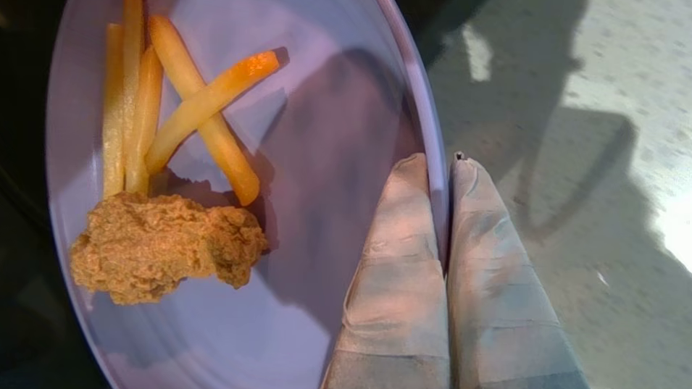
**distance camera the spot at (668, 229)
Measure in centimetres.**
about 17 cm

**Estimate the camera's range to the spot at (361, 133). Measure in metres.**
about 0.16 m

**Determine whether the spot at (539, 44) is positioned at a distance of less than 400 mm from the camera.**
yes

